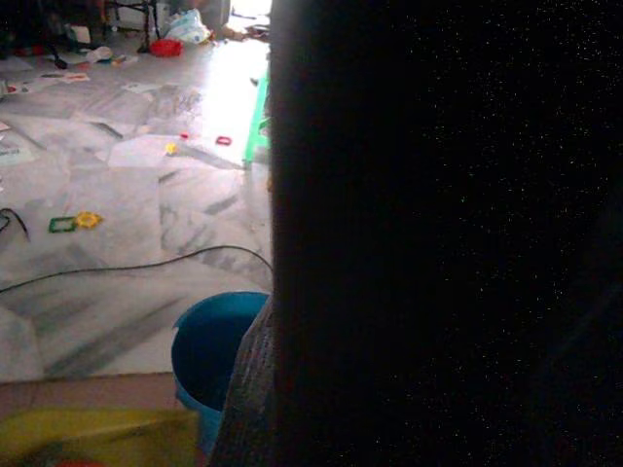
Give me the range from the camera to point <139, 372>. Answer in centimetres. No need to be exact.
The depth is 87 cm.
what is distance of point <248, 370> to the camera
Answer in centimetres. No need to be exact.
It's about 7 cm away.
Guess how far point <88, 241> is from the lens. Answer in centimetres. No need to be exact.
116 cm or so.
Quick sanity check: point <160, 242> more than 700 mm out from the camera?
Yep.
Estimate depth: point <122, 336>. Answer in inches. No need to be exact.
37 in, roughly.
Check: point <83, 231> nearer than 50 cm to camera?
Nope.
